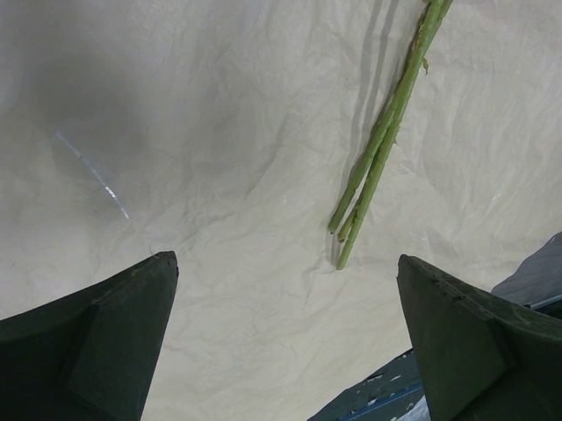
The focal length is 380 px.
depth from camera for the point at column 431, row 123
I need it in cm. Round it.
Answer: Around 24 centimeters.
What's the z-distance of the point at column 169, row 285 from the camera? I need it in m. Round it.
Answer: Roughly 0.14 meters from the viewpoint.
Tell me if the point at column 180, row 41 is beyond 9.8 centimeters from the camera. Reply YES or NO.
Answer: YES.
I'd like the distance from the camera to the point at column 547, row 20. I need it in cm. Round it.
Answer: The point at column 547, row 20 sits about 24 centimeters away.
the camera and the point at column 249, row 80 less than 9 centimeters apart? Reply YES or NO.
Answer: NO.
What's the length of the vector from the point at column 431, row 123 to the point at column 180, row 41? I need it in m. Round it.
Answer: About 0.16 meters, straight-line.
